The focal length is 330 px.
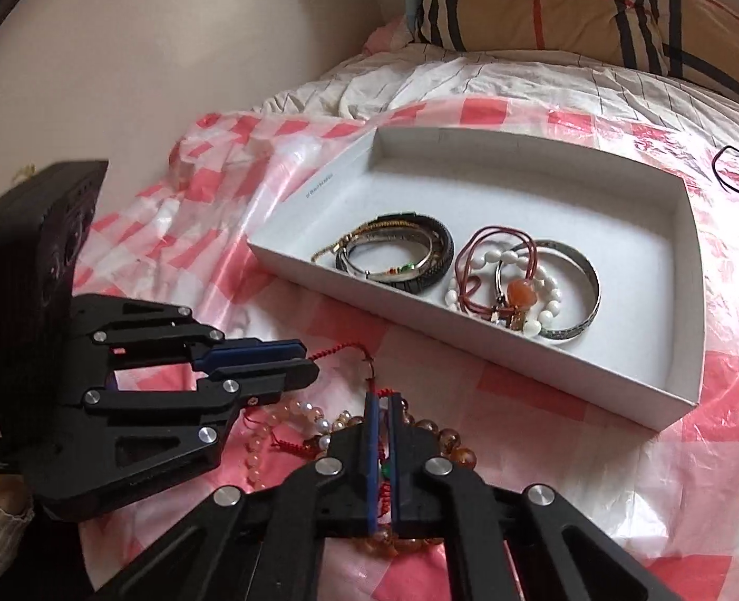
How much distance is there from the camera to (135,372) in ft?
0.68

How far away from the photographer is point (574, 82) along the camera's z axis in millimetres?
408

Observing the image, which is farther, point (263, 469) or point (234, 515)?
point (263, 469)

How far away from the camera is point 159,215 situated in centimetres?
39.8

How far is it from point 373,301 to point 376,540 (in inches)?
4.73

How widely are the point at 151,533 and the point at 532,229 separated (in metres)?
0.29

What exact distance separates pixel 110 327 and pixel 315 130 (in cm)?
47.8

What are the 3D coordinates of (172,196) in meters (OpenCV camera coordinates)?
(-0.321, -0.175, 0.441)

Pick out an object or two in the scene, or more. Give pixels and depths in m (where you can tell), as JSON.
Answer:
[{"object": "thin black cable", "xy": [729, 187]}, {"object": "plaid pillow", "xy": [565, 12]}, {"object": "white shallow box", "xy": [506, 346], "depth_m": 0.132}, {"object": "green bead", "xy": [386, 469]}, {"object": "thin red cord bracelet", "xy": [344, 346]}]

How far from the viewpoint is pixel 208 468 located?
0.321 feet

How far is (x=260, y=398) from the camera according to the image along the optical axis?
0.13 m

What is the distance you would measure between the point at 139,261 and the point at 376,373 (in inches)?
14.27

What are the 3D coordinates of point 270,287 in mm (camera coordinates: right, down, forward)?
(-76, -10, 241)

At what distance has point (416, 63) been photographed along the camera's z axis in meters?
0.66

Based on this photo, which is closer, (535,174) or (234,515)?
(234,515)

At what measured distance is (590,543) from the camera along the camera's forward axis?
4.2cm

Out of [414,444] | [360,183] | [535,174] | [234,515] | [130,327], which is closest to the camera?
[234,515]

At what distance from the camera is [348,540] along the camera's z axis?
11.1 centimetres
